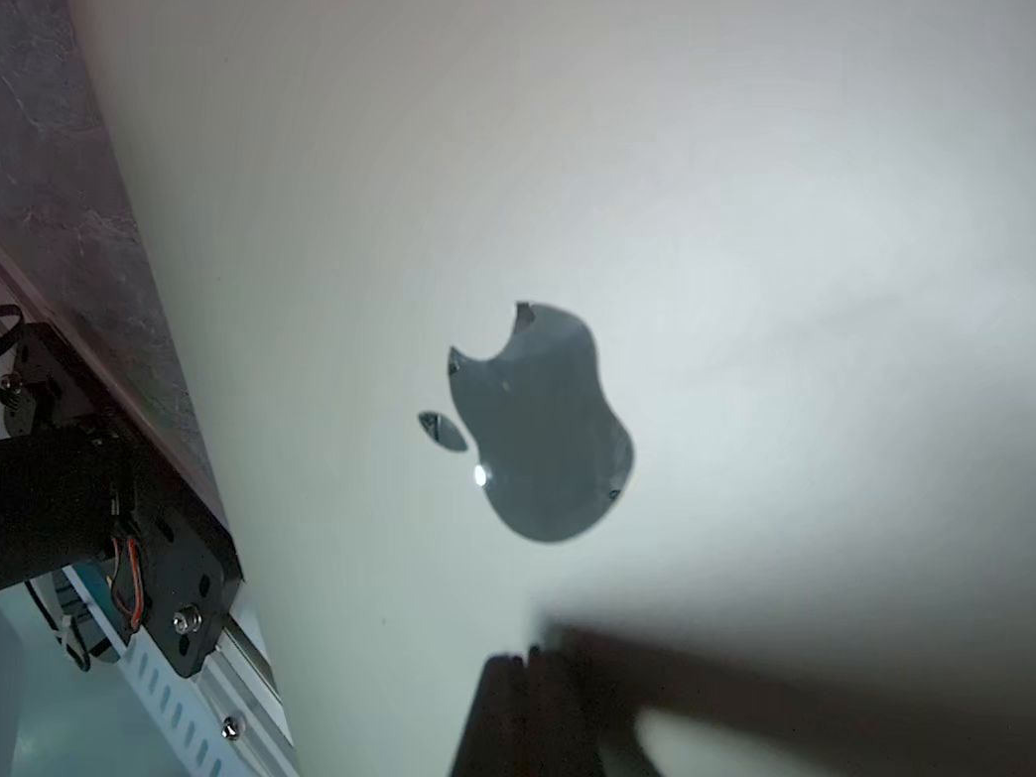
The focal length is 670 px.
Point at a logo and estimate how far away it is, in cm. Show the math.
Location: (542, 439)
Edges: (488, 357), (613, 503)
Apparent size = sqrt((613 - 488)^2 + (503 - 357)^2) = 192 px
Physical size: about 2.5 cm
Distance from the camera = focal length * physical size / apparent size = 670 * 2.5 / 192 = 8.7 cm
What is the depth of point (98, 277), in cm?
36.4
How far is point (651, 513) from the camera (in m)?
0.082
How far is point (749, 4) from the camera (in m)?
0.065
